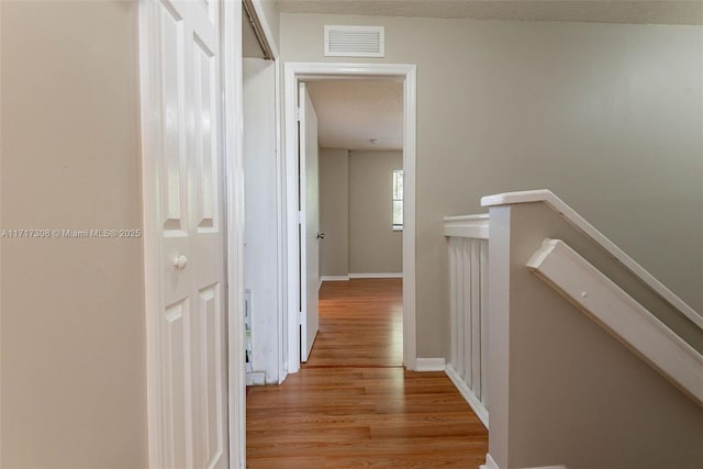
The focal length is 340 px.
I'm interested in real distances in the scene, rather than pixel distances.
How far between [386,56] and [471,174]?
3.35 feet

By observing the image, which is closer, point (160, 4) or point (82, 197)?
point (82, 197)

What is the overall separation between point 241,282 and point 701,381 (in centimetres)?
182

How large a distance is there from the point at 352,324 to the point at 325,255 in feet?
9.52

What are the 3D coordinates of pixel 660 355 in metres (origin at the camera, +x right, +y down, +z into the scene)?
(1.14, 0.45, 1.27)

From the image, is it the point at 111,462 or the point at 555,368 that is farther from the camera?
the point at 555,368

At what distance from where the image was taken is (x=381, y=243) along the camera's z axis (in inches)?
261

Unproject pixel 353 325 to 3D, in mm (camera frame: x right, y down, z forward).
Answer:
(17, 919, 3473)

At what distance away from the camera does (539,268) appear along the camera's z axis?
120 centimetres

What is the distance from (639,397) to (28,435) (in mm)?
1794

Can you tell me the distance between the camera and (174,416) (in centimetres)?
94

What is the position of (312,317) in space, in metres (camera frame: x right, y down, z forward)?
(-0.32, 0.68, 2.81)

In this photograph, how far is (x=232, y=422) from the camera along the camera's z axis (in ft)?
4.53

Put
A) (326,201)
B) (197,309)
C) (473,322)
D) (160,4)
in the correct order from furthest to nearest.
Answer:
1. (326,201)
2. (473,322)
3. (197,309)
4. (160,4)

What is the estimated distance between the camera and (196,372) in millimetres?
1086

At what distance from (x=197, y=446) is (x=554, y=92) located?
2.95 meters

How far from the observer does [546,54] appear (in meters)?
2.49

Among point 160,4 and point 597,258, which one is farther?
point 597,258

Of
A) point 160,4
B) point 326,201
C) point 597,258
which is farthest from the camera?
point 326,201

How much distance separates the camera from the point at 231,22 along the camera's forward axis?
1342 millimetres

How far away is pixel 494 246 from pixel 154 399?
1.23 meters

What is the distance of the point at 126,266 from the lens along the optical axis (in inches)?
30.0

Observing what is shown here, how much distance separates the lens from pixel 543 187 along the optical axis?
8.27 feet
